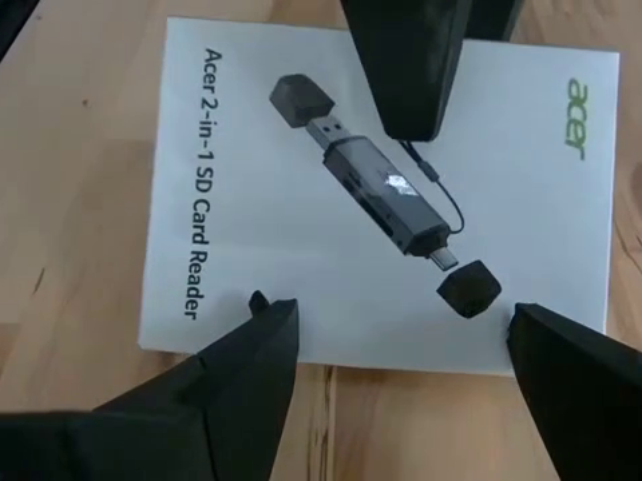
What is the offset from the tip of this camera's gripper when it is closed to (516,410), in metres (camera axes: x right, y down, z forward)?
(0.035, 0.031, 0.013)

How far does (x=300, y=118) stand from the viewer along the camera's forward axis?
102 millimetres

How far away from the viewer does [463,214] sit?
0.321ft

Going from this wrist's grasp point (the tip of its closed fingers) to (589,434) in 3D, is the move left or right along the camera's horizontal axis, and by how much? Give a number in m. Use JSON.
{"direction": "right", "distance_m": 0.024}

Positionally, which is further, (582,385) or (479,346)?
(479,346)

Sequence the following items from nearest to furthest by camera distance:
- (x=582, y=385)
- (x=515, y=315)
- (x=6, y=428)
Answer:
(x=6, y=428) < (x=582, y=385) < (x=515, y=315)

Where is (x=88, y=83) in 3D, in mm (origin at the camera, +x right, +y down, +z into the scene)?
(-91, -62, 180)

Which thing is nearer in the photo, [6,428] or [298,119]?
[6,428]

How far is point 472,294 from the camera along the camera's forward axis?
97 millimetres

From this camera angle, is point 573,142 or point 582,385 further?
point 573,142

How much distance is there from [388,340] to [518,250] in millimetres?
37

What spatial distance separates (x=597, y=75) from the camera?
99 millimetres

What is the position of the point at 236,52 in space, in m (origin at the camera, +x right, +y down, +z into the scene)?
(-0.020, -0.044, 0.105)

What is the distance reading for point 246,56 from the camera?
10.4 cm

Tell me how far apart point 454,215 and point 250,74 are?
58mm

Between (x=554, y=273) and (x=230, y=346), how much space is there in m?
0.073

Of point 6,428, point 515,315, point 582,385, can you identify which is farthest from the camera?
point 515,315

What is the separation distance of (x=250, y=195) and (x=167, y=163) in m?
0.021

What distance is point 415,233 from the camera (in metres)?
0.098

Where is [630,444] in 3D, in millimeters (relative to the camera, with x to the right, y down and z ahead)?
(46, 30, 59)

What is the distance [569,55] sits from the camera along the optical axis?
9.8cm

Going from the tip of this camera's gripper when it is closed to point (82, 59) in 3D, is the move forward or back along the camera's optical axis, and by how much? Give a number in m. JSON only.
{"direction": "forward", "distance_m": 0.078}

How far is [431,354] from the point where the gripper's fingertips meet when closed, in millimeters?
12

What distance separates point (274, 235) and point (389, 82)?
44 mm

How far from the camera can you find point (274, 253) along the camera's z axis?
0.102 m

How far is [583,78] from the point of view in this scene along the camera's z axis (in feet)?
0.326
